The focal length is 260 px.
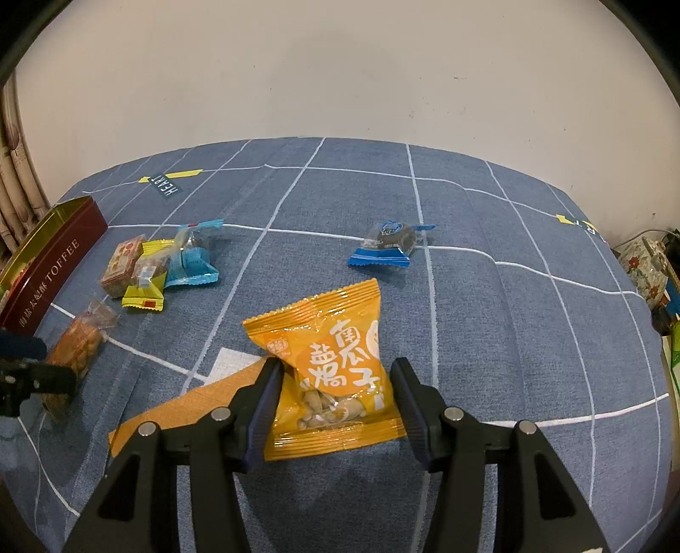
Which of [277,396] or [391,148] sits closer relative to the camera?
[277,396]

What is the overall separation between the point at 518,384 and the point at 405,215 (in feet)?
0.530

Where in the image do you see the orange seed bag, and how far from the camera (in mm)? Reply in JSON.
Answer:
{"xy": [335, 357], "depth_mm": 108}

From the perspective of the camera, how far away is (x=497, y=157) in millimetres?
312

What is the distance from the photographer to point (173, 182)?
0.289 meters

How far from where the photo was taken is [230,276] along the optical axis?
170 mm

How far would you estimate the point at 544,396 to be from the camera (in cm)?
10.8

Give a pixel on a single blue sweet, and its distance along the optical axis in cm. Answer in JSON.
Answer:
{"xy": [389, 247], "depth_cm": 16.2}

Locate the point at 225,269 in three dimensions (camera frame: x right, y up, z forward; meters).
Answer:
(-0.078, 0.017, 0.174)

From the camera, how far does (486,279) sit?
16.6 centimetres

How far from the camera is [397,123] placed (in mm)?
320

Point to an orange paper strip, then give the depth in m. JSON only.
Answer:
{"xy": [186, 404], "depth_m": 0.111}

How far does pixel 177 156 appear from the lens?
1.205 ft

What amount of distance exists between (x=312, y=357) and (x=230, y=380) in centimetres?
5.0

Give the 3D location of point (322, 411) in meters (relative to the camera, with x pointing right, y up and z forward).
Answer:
(-0.005, -0.047, 0.097)

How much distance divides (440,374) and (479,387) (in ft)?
0.079

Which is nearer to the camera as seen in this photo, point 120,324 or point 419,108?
point 120,324

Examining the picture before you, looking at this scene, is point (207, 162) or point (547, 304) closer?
point (547, 304)

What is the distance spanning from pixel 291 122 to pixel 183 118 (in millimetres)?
220

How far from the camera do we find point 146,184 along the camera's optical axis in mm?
301
